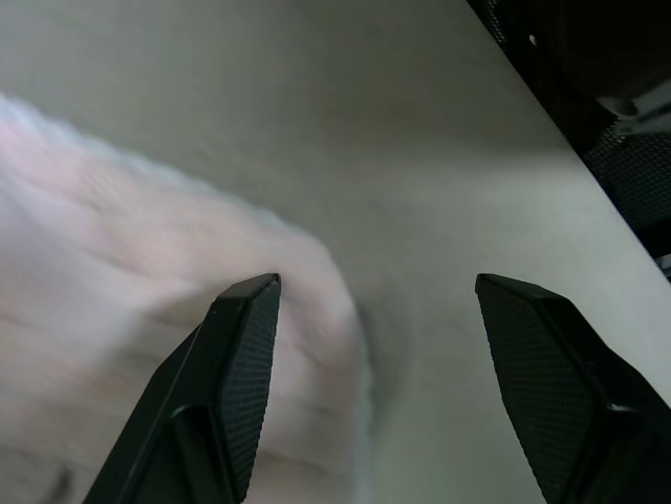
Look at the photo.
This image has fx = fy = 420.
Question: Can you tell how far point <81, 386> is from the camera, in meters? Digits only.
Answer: 0.086

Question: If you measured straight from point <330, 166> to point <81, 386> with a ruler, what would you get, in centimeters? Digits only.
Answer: 9.0

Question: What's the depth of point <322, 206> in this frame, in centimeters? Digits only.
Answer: 12.6

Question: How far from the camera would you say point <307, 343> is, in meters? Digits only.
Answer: 0.108

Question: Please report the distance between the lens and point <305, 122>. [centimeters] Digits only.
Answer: 13.7

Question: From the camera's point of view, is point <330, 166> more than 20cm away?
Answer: no

